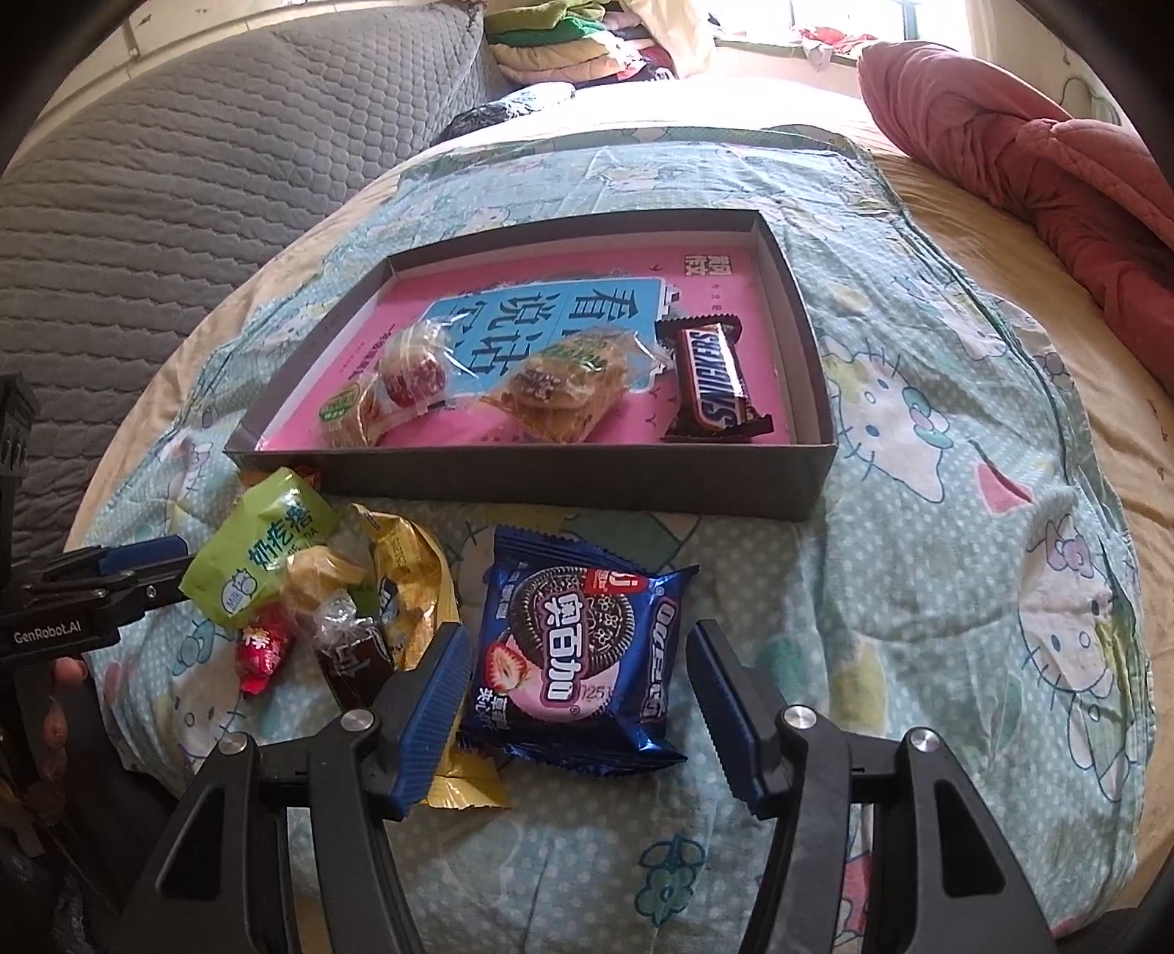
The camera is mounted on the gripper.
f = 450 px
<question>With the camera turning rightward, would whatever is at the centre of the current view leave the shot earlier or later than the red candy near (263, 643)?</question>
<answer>later</answer>
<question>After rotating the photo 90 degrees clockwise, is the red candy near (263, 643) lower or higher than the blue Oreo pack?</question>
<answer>higher</answer>
